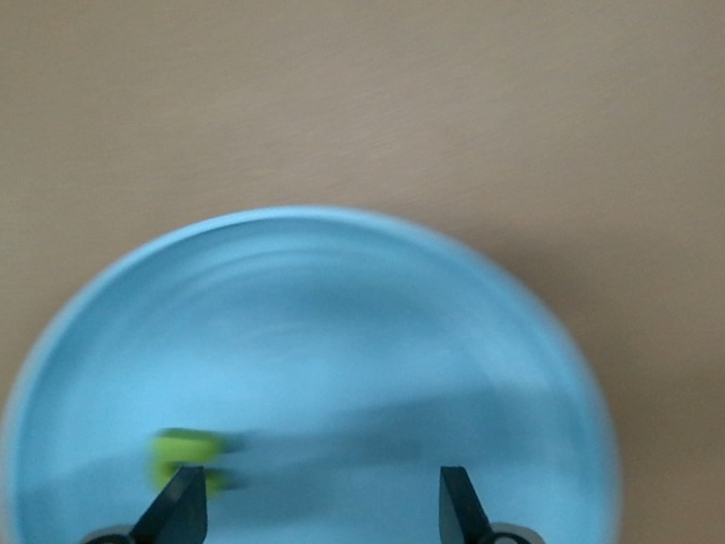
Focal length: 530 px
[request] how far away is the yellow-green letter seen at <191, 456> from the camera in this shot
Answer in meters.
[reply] It's 0.179 m away.
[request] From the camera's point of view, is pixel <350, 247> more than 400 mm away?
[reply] No
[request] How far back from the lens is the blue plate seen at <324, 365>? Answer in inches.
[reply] The depth is 7.1 in.
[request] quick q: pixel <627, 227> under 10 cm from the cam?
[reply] No
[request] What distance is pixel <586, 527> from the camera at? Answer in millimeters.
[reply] It's 170 mm away.
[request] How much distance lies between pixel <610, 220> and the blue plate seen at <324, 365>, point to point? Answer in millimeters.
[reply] Close to 110 mm.
